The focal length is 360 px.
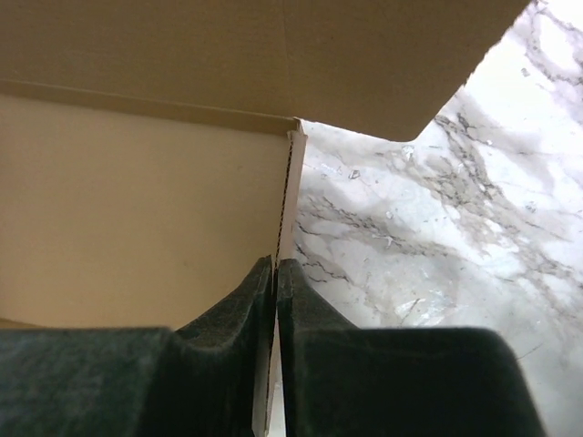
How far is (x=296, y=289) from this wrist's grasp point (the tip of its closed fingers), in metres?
0.045

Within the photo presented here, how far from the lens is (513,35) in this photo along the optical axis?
11.04 inches

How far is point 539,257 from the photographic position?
0.839 feet

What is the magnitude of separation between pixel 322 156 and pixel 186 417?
10.56 inches

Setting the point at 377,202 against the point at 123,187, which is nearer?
the point at 123,187

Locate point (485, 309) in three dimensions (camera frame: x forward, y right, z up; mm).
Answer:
(257, 139, -64)

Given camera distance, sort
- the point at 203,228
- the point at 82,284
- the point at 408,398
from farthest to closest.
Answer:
the point at 82,284
the point at 203,228
the point at 408,398

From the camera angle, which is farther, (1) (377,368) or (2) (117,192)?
(2) (117,192)

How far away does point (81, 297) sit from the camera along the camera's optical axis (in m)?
0.271

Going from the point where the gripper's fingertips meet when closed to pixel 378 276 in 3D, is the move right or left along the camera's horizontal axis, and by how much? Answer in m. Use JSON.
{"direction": "right", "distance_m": 0.071}

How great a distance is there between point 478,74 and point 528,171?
0.281ft

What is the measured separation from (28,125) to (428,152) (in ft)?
1.006

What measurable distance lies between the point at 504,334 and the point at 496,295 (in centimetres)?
2.8

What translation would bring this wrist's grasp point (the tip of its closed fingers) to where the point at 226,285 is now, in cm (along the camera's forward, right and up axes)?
(10.3, -4.0, -2.8)

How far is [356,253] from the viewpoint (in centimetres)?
27.7

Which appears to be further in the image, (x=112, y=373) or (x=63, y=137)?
(x=63, y=137)

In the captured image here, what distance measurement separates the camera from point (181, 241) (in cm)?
25.4

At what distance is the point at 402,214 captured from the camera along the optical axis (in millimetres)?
275

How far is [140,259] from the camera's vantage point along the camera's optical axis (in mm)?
261

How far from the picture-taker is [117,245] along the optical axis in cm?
26.3

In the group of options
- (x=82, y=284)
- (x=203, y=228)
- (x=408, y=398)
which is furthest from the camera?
(x=82, y=284)

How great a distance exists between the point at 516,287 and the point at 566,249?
4.4 cm

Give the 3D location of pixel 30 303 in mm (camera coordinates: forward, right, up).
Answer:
(278, -206, -66)

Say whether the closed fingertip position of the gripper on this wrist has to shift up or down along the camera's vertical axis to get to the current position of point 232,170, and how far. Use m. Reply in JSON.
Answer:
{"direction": "up", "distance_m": 0.051}

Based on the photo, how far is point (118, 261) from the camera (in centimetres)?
26.4

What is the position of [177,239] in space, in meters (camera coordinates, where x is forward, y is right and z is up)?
(0.255, -0.082, -0.014)

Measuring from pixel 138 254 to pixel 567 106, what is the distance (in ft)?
1.108
